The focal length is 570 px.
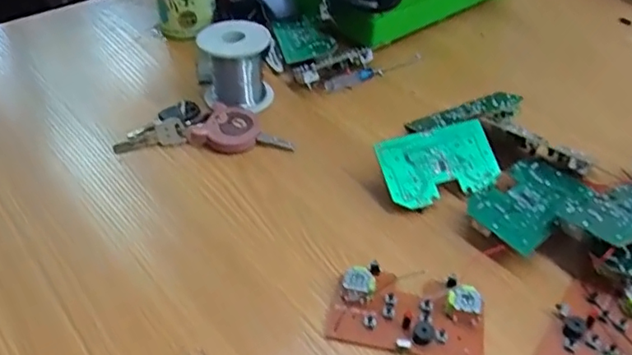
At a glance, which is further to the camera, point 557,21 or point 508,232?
point 557,21

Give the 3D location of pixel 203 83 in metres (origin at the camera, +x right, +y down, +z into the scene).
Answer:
(-0.108, -0.091, 0.547)

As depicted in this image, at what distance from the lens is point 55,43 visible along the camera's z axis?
647 millimetres

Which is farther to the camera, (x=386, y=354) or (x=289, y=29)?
(x=289, y=29)

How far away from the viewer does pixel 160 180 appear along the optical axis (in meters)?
0.451

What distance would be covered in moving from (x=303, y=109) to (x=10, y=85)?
32.9cm

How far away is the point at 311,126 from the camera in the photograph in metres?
0.503

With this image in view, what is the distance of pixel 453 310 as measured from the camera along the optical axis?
1.124 ft

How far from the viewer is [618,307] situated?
0.348m

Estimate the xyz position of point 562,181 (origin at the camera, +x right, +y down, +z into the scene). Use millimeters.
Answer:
(182, 3, 421)

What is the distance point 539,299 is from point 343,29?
328mm

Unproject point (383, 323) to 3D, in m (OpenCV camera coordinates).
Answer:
(0.040, 0.088, 0.341)

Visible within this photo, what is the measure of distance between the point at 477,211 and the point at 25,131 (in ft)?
1.739

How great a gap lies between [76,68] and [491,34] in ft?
1.546

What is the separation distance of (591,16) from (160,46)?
502mm

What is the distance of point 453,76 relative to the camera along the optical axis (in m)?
0.570

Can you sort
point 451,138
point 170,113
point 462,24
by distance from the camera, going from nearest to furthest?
1. point 451,138
2. point 170,113
3. point 462,24

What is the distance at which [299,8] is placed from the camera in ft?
2.055

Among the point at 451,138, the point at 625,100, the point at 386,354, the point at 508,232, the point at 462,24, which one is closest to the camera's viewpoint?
the point at 386,354

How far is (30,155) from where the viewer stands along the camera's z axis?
683mm

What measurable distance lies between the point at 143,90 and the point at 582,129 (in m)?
0.478

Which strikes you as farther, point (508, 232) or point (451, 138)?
point (451, 138)

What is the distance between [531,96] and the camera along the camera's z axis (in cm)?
55.3
